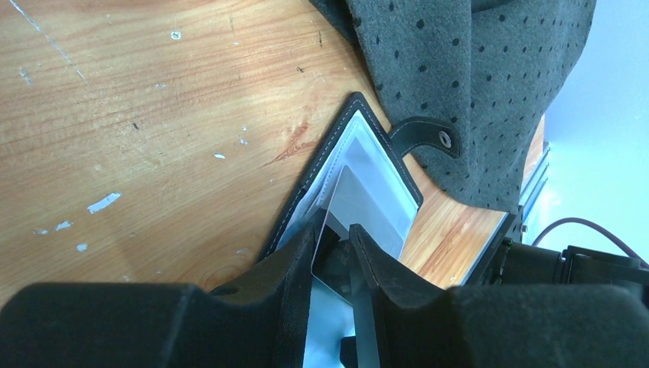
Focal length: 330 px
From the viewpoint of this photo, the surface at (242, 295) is 7 centimeters away.
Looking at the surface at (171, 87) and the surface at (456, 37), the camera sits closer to the surface at (171, 87).
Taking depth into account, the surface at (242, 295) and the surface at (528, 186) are 55 centimeters apart.
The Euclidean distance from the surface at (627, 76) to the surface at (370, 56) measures 56 centimeters.
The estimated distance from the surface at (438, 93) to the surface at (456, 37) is 3 centimeters.
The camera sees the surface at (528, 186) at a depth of 51 centimeters.
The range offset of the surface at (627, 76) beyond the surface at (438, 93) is 30 centimeters.
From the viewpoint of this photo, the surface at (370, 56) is 15 centimeters away.
